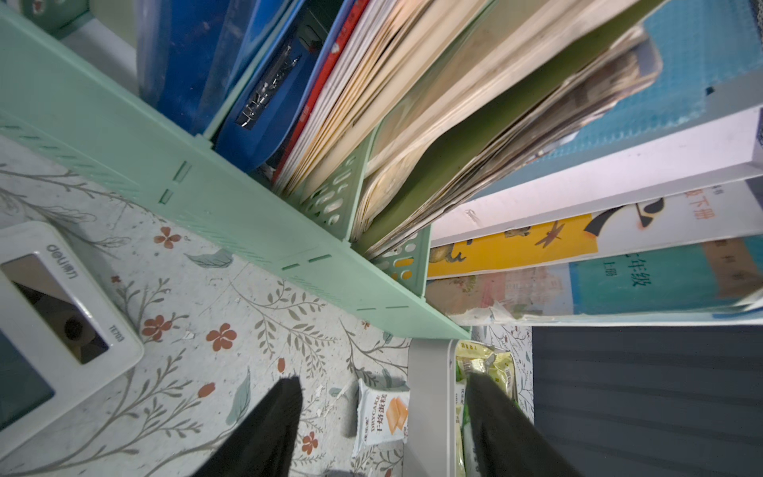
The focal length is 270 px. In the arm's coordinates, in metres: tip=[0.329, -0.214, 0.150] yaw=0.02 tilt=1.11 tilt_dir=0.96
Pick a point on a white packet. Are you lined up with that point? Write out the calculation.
White packet: at (382, 404)
Where the gripper would land if lowered straight down: (225, 366)
Gap right in the image ~ 0.136 m
Gap up in the image ~ -0.038 m
Image right, in the arm's axes = (cos(yaw), sin(yaw)) = (cos(0.02), sin(0.02)) = (1.000, 0.020)
Image up, in the arm's axes = (-sin(yaw), cos(yaw)) = (-0.020, 1.000)
Move = gap right * image right + gap up * image up = 0.136 * (1.000, 0.020) + (-0.038) * (-0.020, 1.000) = (0.137, -0.035) m
Target = tip + move = (0.329, -0.214) + (0.137, -0.035) = (0.466, -0.249) m
Length of the move = sqrt(0.137**2 + (-0.035)**2) = 0.141 m
Lined up (within 0.02 m)? 0.141 >= 0.02, so no
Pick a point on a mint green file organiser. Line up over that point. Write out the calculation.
Mint green file organiser: at (67, 111)
Where the gripper would land if lowered straight down: (225, 366)
Gap right in the image ~ -0.096 m
Gap up in the image ~ 0.092 m
Image right, in the arm's axes = (cos(yaw), sin(yaw)) = (cos(0.02), sin(0.02)) = (1.000, 0.020)
Image up, in the arm's axes = (-sin(yaw), cos(yaw)) = (-0.020, 1.000)
Move = gap right * image right + gap up * image up = -0.096 * (1.000, 0.020) + 0.092 * (-0.020, 1.000) = (-0.098, 0.090) m
Target = tip + move = (0.329, -0.214) + (-0.098, 0.090) = (0.231, -0.124) m
Length of the move = sqrt((-0.098)**2 + 0.090**2) = 0.133 m
Lined up already (within 0.02 m)? 0.133 >= 0.02, so no
